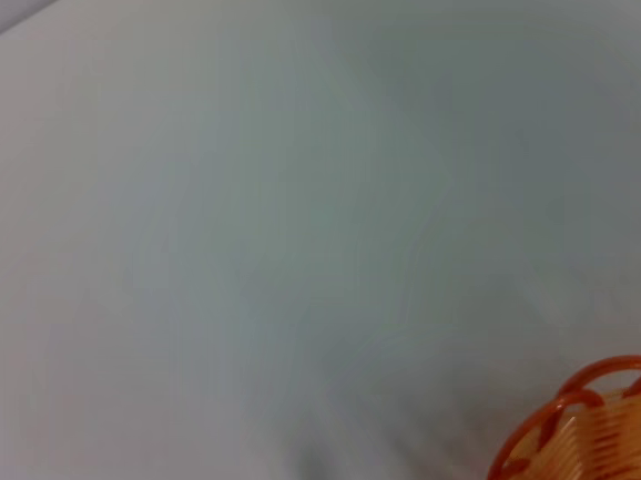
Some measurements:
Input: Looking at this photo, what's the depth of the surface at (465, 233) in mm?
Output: 236mm, roughly.
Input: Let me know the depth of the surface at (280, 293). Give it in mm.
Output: The surface at (280, 293) sits about 228mm away.
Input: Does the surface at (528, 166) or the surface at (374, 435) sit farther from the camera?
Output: The surface at (528, 166) is more distant.
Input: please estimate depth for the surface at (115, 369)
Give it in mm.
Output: That's 219mm.
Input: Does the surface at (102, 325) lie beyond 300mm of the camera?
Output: Nope.
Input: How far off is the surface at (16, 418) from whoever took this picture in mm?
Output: It's 214mm away.
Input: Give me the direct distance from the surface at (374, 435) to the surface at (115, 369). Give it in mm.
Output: It's about 86mm.
